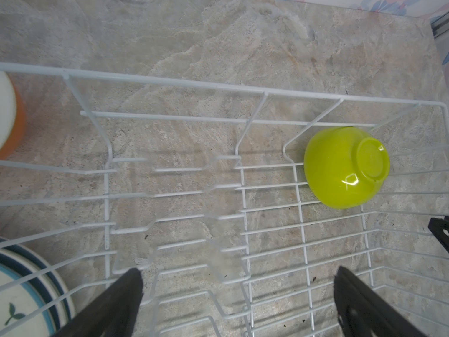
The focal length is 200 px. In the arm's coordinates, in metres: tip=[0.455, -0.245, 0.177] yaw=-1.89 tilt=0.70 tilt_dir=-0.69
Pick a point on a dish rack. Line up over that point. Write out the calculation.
Dish rack: pixel (255, 309)
Where the gripper would land: (197, 232)
Gap right in the image ≈ 0.078 m
Gap up in the image ≈ -0.093 m
Image right, in the arm's axes = (cos(yaw), sin(yaw)) = (cos(-1.89), sin(-1.89)) = (-0.314, -0.949)
Image up, in the arm's axes = (-sin(yaw), cos(yaw)) = (0.949, -0.314)
Move = gap right × image right + gap up × image up = 0.078 × (-0.314, -0.949) + (-0.093) × (0.949, -0.314) = (-0.113, -0.045) m
Target = tip + move = (0.455, -0.245) + (-0.113, -0.045) = (0.342, -0.290) m
Distance to move = √((-0.113)² + (-0.045)²) = 0.122 m
Already lined up (within 0.02 m)? 0.122 ≥ 0.02, so no
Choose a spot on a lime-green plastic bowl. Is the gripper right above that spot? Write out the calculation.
Lime-green plastic bowl: pixel (346, 158)
Where the gripper would land: (197, 232)
Gap right in the image ≈ 0.153 m
Gap up in the image ≈ 0.080 m
Image right, in the arm's axes = (cos(yaw), sin(yaw)) = (cos(-1.89), sin(-1.89)) = (-0.314, -0.949)
Image up, in the arm's axes = (-sin(yaw), cos(yaw)) = (0.949, -0.314)
Move = gap right × image right + gap up × image up = 0.153 × (-0.314, -0.949) + 0.080 × (0.949, -0.314) = (0.028, -0.170) m
Target = tip + move = (0.455, -0.245) + (0.028, -0.170) = (0.483, -0.415) m
Distance to move = √(0.028² + (-0.170)²) = 0.172 m
Lined up (within 0.02 m)? 0.172 ≥ 0.02, so no
